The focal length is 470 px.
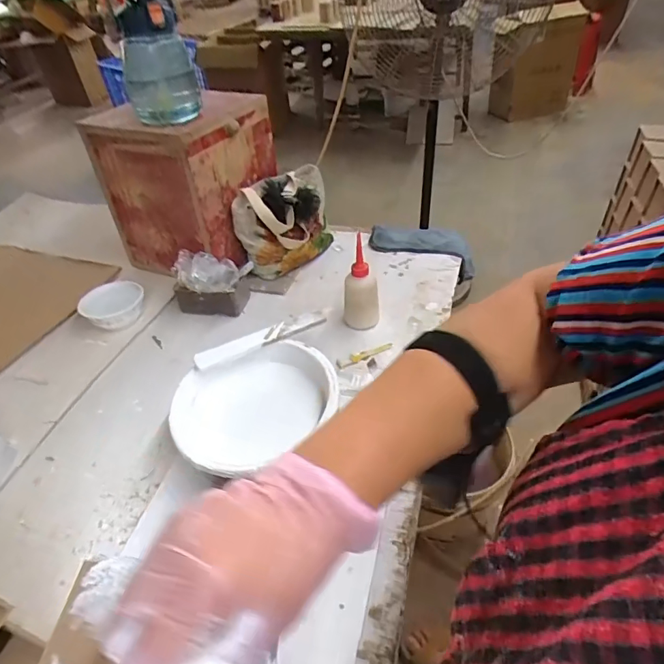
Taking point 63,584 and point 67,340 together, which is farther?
point 67,340

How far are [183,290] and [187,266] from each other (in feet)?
0.167

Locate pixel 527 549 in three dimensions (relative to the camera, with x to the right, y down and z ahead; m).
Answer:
(0.093, 0.104, 0.225)

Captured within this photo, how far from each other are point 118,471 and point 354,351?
0.404 meters

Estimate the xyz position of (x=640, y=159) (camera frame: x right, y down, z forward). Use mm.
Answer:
(879, -490, 1341)

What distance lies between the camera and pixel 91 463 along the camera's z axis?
2.186 ft

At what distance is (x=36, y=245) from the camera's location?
48.34 inches

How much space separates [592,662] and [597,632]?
0.40 inches

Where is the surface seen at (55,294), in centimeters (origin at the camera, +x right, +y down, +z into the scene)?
(-55.8, -7.6, 95.0)

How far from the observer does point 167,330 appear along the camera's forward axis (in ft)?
2.853

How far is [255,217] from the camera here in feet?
2.931

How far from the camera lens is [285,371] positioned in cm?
68.9

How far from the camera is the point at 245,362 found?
0.680 meters

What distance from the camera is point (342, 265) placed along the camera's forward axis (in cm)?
101.0

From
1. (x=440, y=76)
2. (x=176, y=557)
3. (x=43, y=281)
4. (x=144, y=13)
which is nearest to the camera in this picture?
(x=176, y=557)

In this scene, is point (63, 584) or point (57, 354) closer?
point (63, 584)

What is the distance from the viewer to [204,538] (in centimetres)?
21.0

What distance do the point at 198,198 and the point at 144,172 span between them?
0.406 ft

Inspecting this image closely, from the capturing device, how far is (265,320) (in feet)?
2.921

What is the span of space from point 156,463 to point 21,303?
20.27 inches

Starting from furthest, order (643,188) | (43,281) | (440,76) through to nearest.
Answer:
(440,76)
(643,188)
(43,281)

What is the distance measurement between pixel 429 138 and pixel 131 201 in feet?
3.107

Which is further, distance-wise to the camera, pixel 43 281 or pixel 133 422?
pixel 43 281
